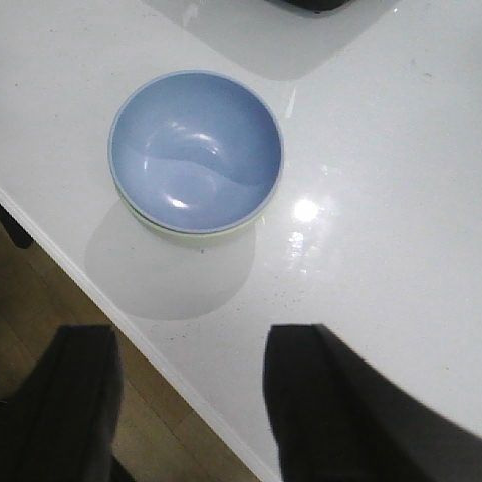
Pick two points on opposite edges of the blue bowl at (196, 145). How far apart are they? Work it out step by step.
Physical span ~ 13.2 cm
Edges: (108, 152), (281, 152)
Span in pixels = 281 - 108 = 173 px
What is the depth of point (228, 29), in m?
0.549
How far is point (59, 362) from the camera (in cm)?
9.7
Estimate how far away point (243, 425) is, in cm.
34.9
